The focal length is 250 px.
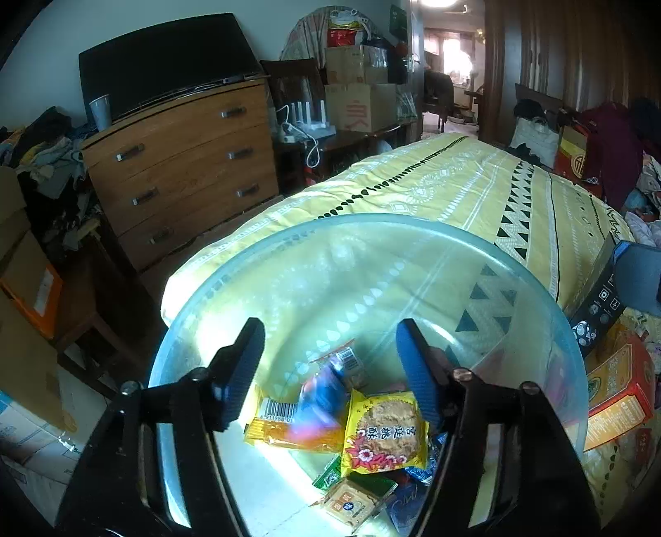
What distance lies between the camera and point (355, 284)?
32.4 centimetres

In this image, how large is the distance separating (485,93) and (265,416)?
224.6 cm

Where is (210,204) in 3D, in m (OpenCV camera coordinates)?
(-0.465, -0.233, 0.919)

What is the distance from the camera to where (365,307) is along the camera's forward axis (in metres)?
0.315

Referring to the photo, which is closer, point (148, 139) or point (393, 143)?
point (148, 139)

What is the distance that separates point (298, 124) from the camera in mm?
1194

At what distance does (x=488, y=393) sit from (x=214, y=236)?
107.7 centimetres

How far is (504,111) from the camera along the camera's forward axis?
4.233 feet

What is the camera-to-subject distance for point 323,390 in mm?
197

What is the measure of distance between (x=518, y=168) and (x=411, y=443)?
1029 mm

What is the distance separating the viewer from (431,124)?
3226 mm

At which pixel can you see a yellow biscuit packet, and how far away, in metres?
[384, 434], 0.166 metres

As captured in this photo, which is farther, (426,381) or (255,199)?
(255,199)

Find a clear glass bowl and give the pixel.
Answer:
(372, 231)

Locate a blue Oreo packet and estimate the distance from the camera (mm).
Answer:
(322, 397), 192 mm

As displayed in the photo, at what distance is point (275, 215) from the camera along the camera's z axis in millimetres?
482

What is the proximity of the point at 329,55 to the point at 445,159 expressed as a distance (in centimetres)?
115.0

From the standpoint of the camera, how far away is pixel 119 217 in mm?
646

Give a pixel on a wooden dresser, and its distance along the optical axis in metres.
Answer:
(182,165), 0.759 metres

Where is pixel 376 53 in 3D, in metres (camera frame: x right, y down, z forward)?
(0.322, -1.356, 1.197)

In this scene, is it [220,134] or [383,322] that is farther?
[220,134]
